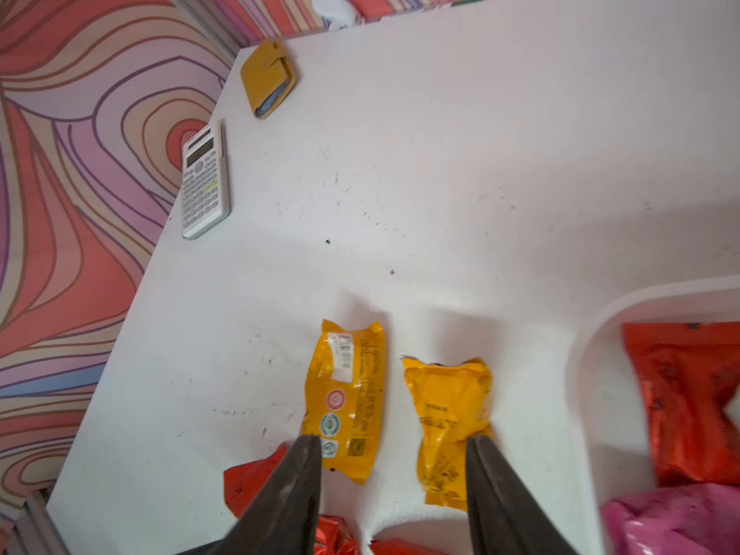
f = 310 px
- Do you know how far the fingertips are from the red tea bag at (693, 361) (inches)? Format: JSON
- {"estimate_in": 6.8}
